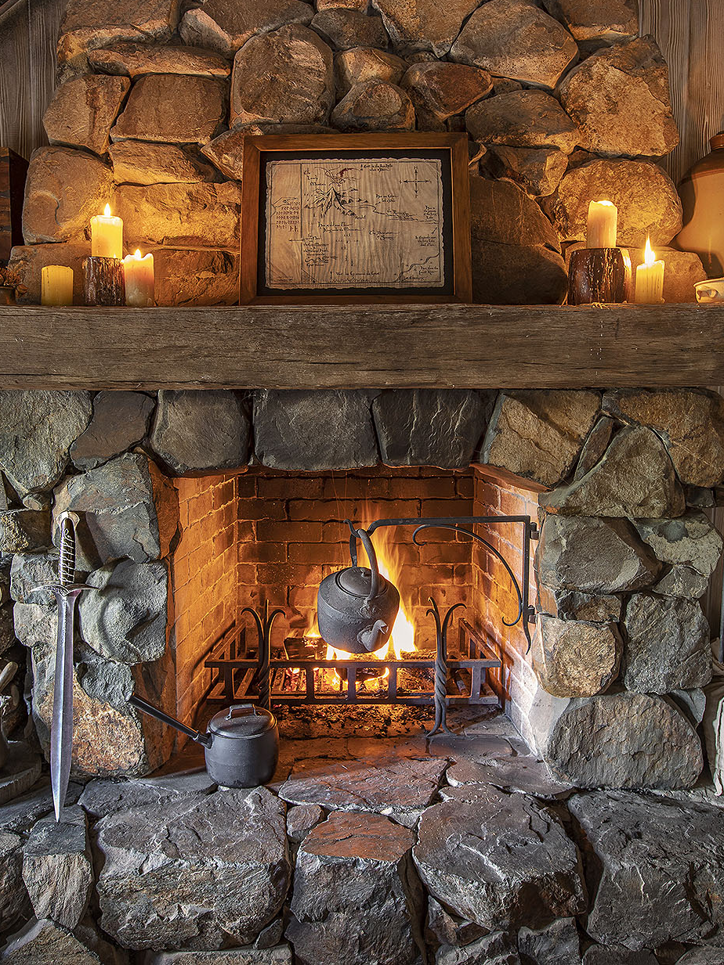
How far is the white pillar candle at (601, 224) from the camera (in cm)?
168.7
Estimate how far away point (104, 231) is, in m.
1.707
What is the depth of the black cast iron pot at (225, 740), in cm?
169.4
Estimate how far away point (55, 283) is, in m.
1.646
